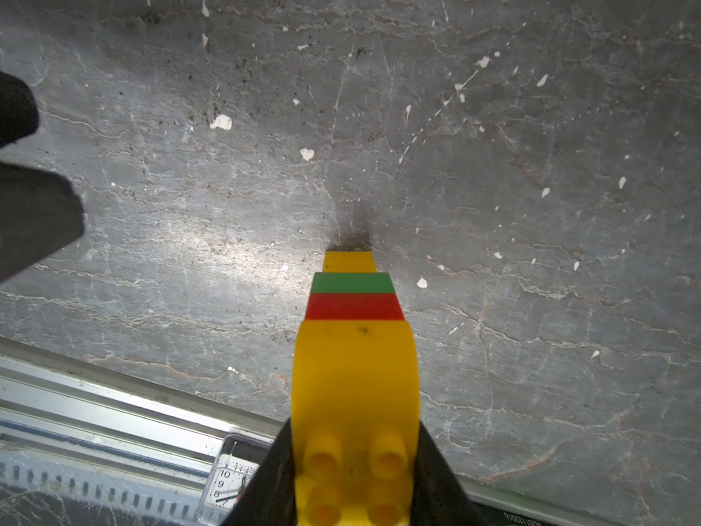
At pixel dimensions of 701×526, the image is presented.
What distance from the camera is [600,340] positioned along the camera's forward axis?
0.748 feet

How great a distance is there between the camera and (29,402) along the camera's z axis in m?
0.24

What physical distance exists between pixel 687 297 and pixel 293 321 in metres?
0.30

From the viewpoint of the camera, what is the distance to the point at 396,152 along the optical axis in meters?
0.18

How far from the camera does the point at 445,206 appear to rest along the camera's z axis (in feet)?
0.63

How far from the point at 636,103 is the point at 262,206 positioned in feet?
0.78

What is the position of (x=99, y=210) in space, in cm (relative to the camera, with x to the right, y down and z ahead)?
(-15.9, -3.1, 19.1)

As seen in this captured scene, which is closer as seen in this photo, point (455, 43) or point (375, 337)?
point (375, 337)

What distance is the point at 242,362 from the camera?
0.23 metres

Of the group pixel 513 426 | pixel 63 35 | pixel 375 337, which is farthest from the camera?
pixel 513 426

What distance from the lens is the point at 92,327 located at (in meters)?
0.22

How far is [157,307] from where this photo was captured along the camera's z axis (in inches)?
8.40

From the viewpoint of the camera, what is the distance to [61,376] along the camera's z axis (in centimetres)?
22.9

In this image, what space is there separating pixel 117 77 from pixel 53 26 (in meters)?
0.04

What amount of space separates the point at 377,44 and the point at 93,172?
183 mm

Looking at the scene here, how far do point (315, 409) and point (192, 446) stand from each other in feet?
0.80

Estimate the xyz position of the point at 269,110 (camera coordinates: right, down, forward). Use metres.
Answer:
(-0.047, -0.083, 0.174)

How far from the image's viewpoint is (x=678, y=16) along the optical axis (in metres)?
0.16

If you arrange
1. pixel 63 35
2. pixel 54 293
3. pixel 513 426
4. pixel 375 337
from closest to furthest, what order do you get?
1. pixel 375 337
2. pixel 63 35
3. pixel 54 293
4. pixel 513 426

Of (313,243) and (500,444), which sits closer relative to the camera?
(313,243)

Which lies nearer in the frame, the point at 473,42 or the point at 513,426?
the point at 473,42

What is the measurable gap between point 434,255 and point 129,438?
0.929 feet

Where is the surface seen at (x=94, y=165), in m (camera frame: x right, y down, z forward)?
(-0.155, -0.055, 0.182)
